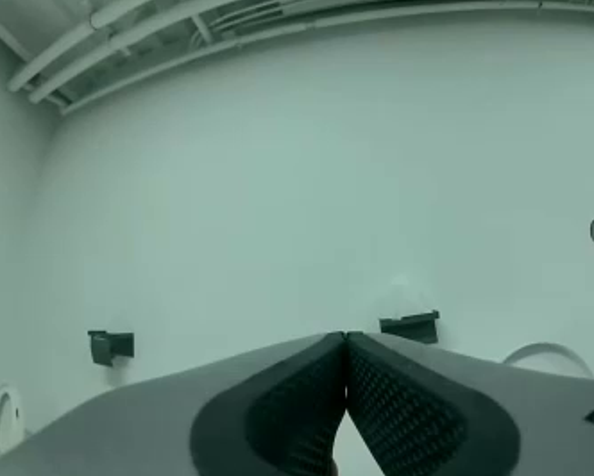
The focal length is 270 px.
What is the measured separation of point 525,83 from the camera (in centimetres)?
93.0

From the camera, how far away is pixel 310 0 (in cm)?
125.5

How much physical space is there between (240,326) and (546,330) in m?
1.182

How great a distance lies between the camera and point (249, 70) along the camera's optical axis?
1.447m

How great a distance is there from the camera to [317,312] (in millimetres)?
1001

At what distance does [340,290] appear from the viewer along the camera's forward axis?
3.262 ft

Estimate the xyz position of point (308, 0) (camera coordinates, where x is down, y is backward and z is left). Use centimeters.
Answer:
(-140.2, -125.5, -1.9)

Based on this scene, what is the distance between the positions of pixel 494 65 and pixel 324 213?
1210 millimetres

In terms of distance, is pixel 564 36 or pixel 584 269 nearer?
pixel 584 269

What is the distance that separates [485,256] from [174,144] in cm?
164.6

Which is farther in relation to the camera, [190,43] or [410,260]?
[190,43]

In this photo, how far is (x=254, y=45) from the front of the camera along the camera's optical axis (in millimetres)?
1506

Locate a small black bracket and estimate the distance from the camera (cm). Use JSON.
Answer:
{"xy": [410, 328], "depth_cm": 86.7}

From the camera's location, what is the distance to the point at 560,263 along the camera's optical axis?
759 mm

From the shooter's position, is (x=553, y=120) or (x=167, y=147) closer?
(x=553, y=120)

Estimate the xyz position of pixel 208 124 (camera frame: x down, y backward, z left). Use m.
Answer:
(-0.619, -1.416, 0.508)

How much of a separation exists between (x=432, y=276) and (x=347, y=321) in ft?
1.142

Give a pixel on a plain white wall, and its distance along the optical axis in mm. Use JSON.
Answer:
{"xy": [306, 160], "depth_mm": 1167}

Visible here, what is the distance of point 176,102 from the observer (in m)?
1.562
